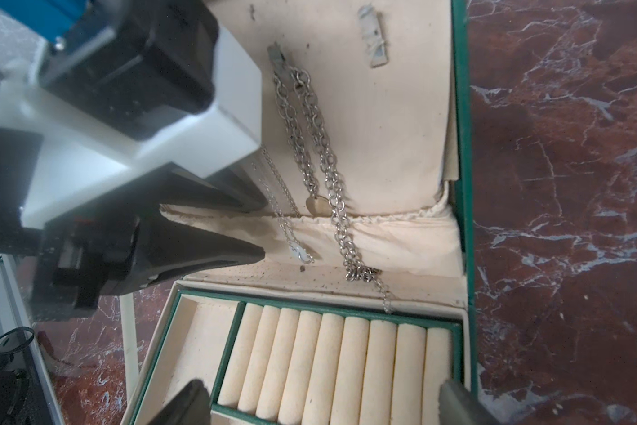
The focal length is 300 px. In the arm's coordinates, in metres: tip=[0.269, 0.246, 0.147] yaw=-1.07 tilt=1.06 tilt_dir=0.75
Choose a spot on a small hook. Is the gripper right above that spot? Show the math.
Small hook: pixel (277, 52)
Going straight down, the gripper lands at: (388, 404)
Error right in the image ≈ -0.010 m
Error up in the image ≈ 0.126 m
Image right, in the arm's axes = (cos(yaw), sin(yaw)) = (cos(-1.07), sin(-1.07)) = (0.480, -0.877)
Image up, in the arm's axes = (-sin(yaw), cos(yaw)) = (0.877, 0.480)
Move = error right * image right + error up * image up = -0.010 * (0.480, -0.877) + 0.126 * (0.877, 0.480) = (0.106, 0.069) m
Goal = tip + move = (0.269, 0.246) + (0.106, 0.069) = (0.375, 0.315) m
Length of the move = sqrt(0.106^2 + 0.069^2) = 0.126 m
Lined up (within 0.02 m)? 0.126 >= 0.02, so no
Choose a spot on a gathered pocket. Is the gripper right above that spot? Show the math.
Gathered pocket: pixel (405, 232)
Going straight down, the gripper lands at: (388, 404)
Error right in the image ≈ 0.025 m
Error up in the image ≈ 0.075 m
Image right, in the arm's axes = (cos(yaw), sin(yaw)) = (cos(-1.07), sin(-1.07)) = (0.480, -0.877)
Image up, in the arm's axes = (-sin(yaw), cos(yaw)) = (0.877, 0.480)
Move = error right * image right + error up * image up = 0.025 * (0.480, -0.877) + 0.075 * (0.877, 0.480) = (0.078, 0.014) m
Goal = tip + move = (0.269, 0.246) + (0.078, 0.014) = (0.347, 0.260) m
Length of the move = sqrt(0.078^2 + 0.014^2) = 0.079 m
Lined up (within 0.02 m)? 0.079 >= 0.02, so no
